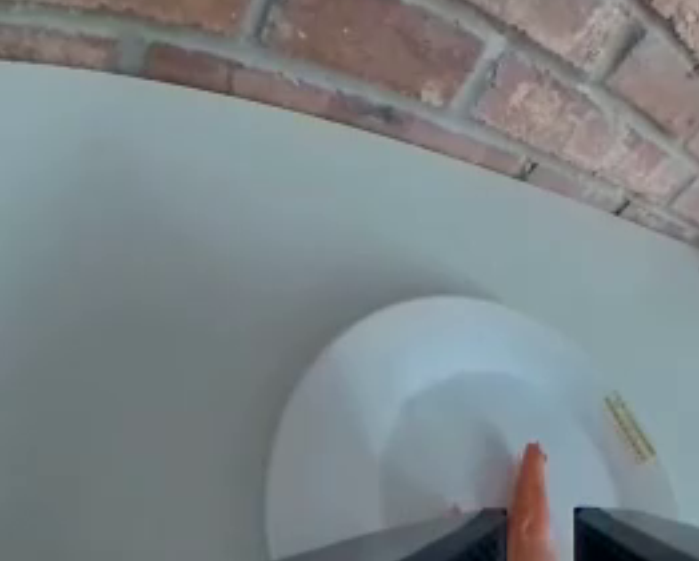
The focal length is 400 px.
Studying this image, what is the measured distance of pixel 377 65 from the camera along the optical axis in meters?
0.21

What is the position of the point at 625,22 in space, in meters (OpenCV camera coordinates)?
(0.141, -0.159, 0.177)

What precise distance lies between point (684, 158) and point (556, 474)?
304 millimetres

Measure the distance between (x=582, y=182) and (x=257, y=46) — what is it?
0.24m

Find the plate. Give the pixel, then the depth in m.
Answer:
(353,447), 0.111 m

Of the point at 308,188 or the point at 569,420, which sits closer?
the point at 569,420

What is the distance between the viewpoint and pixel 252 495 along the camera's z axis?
0.11 metres

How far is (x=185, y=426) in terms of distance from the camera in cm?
11.6

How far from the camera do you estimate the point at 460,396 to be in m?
0.14

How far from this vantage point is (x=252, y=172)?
0.19 m

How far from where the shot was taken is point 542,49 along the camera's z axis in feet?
0.65

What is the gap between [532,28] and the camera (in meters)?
0.19

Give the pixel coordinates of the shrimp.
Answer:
[529,522]

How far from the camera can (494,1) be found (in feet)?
0.59

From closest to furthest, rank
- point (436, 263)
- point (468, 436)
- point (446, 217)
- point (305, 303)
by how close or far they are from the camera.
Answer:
1. point (468, 436)
2. point (305, 303)
3. point (436, 263)
4. point (446, 217)

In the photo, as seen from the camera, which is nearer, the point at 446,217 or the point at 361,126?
the point at 446,217

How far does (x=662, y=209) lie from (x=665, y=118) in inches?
4.71

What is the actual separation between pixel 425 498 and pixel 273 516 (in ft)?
0.15

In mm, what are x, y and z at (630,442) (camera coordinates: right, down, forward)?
(110, 68, 129)
